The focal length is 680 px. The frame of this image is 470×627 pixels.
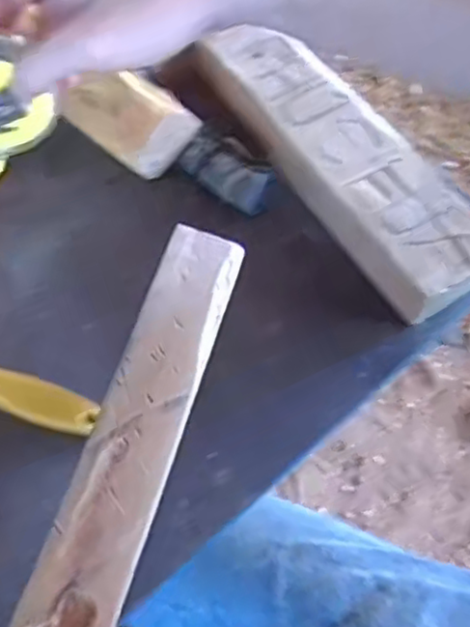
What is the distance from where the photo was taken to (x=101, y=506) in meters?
0.303

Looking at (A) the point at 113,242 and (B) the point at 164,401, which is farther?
(A) the point at 113,242

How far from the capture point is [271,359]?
0.423 metres

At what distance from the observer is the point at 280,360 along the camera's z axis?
422 mm

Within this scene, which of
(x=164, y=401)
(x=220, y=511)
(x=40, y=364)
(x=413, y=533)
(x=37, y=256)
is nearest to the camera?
(x=164, y=401)

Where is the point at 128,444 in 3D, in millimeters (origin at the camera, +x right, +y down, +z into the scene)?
(-49, 61, 317)

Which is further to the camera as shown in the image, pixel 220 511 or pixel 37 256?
pixel 37 256

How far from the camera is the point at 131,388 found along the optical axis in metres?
0.328

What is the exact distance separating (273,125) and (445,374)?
0.835 m

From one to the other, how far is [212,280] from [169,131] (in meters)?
0.145

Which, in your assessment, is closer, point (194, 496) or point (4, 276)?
point (194, 496)

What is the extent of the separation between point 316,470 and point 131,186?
0.772 m

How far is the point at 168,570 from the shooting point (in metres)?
0.351

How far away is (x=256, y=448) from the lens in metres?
0.393

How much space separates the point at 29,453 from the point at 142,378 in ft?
0.300

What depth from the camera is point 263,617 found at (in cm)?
47.8

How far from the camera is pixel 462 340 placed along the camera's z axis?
4.142ft

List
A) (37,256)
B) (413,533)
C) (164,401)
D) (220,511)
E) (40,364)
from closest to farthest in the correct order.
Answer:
(164,401) → (220,511) → (40,364) → (37,256) → (413,533)

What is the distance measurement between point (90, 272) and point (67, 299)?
0.025 metres

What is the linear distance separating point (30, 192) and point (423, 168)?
0.875 ft

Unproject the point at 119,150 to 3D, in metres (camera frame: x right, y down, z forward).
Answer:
(-0.077, -0.109, 0.452)

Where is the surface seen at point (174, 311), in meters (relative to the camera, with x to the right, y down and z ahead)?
(-0.031, -0.001, 0.350)

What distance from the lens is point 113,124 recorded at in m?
0.453
